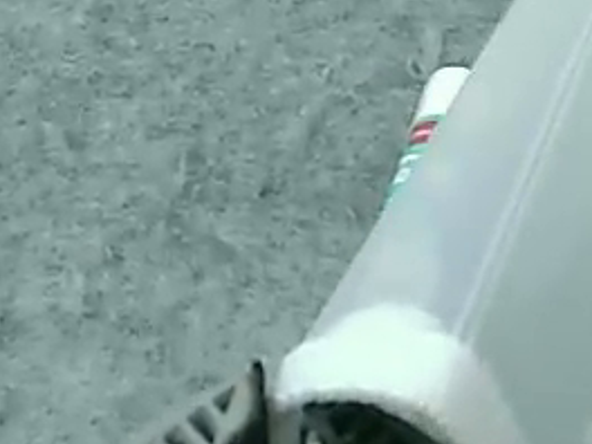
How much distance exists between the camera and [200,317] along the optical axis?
289 millimetres

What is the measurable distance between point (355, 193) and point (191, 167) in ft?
0.18

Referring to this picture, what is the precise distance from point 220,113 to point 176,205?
4.2 centimetres

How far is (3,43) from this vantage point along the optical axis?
1.221 feet

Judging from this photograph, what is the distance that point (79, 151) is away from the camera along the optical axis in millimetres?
336

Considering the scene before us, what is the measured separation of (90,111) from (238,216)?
0.231 feet

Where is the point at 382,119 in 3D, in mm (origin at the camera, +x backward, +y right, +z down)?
(-341, 29, -34)

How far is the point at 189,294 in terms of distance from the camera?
11.62 inches

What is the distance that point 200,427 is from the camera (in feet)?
0.38

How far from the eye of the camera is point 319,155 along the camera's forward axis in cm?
33.1

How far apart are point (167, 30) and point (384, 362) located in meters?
0.27

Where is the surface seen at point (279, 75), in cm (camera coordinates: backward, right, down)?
(-35.5, -0.6, -5.1)

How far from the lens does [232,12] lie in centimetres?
37.7

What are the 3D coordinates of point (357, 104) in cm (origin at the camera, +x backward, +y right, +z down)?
(-34.6, 2.1, -4.0)

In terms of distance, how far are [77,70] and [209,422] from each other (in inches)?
10.39

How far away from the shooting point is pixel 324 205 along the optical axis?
0.32m

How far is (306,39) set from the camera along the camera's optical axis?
14.44 inches
